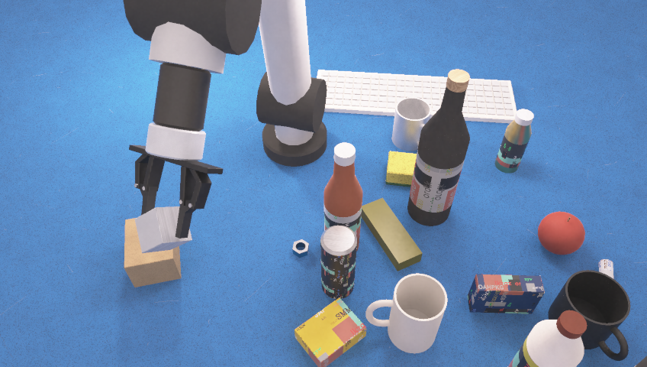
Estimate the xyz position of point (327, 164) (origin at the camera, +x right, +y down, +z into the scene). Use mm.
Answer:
(8, -38, 1042)

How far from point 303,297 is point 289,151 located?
29.6cm

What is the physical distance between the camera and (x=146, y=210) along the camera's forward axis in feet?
1.929

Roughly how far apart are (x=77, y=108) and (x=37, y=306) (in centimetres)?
48.1

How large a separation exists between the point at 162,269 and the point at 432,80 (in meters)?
0.705

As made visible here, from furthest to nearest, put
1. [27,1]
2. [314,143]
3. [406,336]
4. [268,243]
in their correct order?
[27,1] > [314,143] > [268,243] > [406,336]

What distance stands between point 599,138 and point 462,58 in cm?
35.7

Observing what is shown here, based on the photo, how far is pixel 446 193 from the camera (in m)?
0.875

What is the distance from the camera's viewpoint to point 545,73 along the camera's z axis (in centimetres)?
122.3

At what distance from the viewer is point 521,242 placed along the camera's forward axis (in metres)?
0.916

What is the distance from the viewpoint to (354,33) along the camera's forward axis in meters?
1.334

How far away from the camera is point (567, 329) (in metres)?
0.609

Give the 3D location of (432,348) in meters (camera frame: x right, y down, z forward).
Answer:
(0.164, 0.247, 0.794)

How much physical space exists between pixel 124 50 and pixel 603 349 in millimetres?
1180

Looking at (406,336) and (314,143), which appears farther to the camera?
(314,143)

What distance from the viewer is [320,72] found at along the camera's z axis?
47.60 inches

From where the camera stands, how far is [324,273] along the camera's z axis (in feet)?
2.638

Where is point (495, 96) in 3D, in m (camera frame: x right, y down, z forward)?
(0.372, -0.187, 1.144)

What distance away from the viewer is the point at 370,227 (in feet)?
3.052

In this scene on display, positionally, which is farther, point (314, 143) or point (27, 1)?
point (27, 1)

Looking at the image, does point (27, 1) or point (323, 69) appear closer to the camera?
point (323, 69)

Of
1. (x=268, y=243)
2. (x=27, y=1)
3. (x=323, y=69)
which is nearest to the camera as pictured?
(x=268, y=243)

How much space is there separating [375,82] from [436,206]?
1.283 ft
